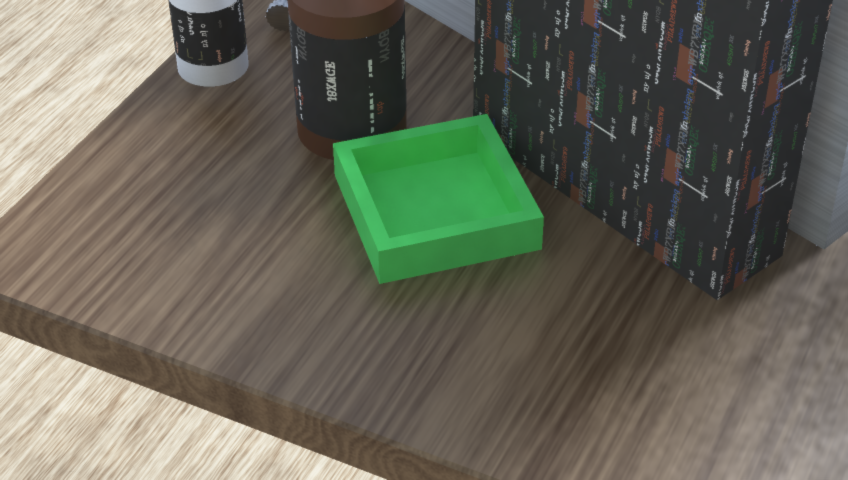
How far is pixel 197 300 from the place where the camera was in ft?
2.621

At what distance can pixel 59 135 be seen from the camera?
7.859 feet

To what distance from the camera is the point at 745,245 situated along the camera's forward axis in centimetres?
78.4

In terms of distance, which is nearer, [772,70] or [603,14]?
[772,70]

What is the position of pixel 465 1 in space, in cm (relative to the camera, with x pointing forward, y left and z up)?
(95.5, -2.5, 14.5)

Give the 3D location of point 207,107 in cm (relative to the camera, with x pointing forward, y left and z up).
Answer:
(91.9, 12.6, 7.7)

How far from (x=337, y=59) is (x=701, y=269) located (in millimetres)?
220

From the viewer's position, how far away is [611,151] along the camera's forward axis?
80.8 cm

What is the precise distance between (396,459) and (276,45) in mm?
330

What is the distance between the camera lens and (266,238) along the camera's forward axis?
834 millimetres

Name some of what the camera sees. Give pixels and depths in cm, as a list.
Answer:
- tray [436, 198]: 85.2 cm

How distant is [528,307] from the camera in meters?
0.794

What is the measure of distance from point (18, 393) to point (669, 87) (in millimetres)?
1427

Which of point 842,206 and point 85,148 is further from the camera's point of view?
point 85,148

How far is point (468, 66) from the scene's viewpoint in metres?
0.948

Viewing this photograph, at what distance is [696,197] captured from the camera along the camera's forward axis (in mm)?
771

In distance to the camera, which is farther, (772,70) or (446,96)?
(446,96)

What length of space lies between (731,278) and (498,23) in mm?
182
